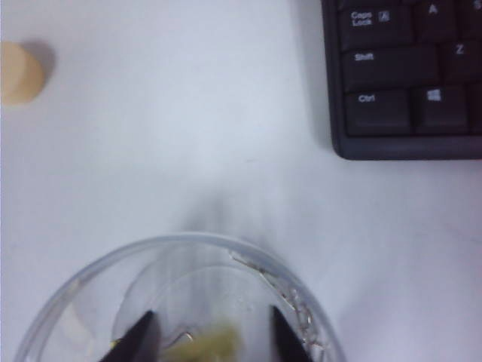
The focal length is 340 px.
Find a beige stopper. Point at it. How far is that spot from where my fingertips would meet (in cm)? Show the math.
Where the fingertips would meet: pixel (213, 319), depth ≈ 9.5 cm
Beige stopper: pixel (19, 71), depth ≈ 18.5 cm
Ahead = object depth - fingertip depth = 18.5 - 9.5 = 9.0 cm
Right of the fingertips ≈ -11.4 cm
Down from the fingertips ≈ -9.8 cm
Total distance = √(ahead² + right² + down²) = √(9.0² + (-11.4)² + (-9.8)²) = 17.5 cm
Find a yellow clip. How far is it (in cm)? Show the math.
Pixel: (216, 343)
Opposite edges: (176, 342), (239, 342)
Span in the image = 239 - 176 = 63 px
Real span ≈ 2.8 cm
Depth = focal length × real span / span in the image = 340 × 2.8 / 63 = 15.1 cm
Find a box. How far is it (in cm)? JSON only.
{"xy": [67, 290], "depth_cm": 16.6}
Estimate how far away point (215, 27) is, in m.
0.183
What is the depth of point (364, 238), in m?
0.159
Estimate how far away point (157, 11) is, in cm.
18.8
